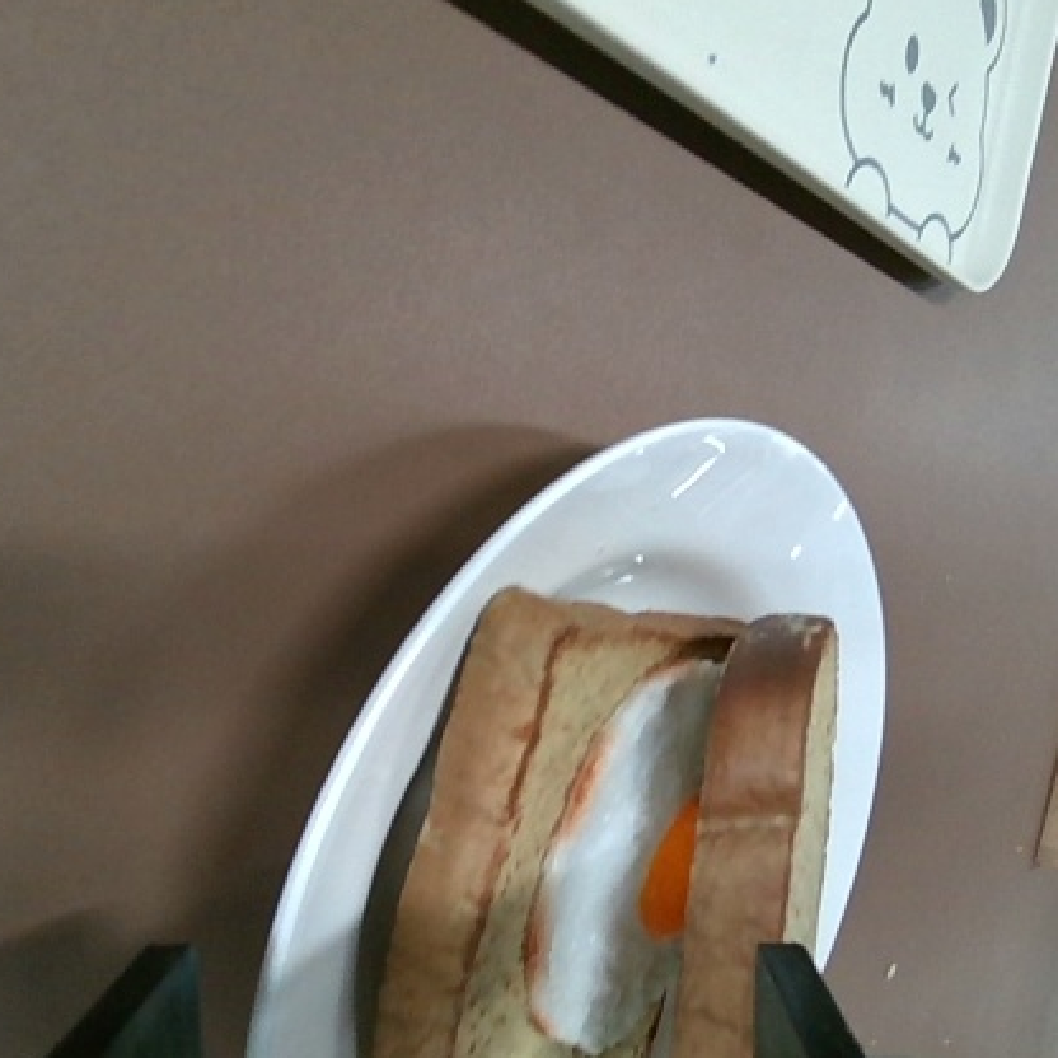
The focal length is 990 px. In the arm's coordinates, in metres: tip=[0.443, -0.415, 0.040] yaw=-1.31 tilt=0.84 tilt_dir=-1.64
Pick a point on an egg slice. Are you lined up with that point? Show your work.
Egg slice: pixel (614, 865)
Going straight down, the gripper lands at: (468, 961)
Offset right in the image ≈ 0.039 m
Offset up in the image ≈ -0.001 m
Image right, in the arm's axes = (cos(yaw), sin(yaw)) = (cos(-1.31), sin(-1.31)) = (0.258, -0.966)
Image up, in the arm's axes = (-sin(yaw), cos(yaw)) = (0.966, 0.258)
Move = offset right * image right + offset up * image up = 0.039 * (0.258, -0.966) + (-0.001) * (0.966, 0.258) = (0.009, -0.038) m
Goal = tip + move = (0.443, -0.415) + (0.009, -0.038) = (0.452, -0.453) m
Length of the move = sqrt(0.009^2 + (-0.038)^2) = 0.039 m
Lined up (within 0.02 m)? 0.039 >= 0.02, so no
